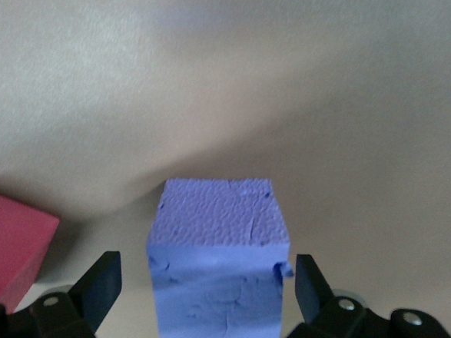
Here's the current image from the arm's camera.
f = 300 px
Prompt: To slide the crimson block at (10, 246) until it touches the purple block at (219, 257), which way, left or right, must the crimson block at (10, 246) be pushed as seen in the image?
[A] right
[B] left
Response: A

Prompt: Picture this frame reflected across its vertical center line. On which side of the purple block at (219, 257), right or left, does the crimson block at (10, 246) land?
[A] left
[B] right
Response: B

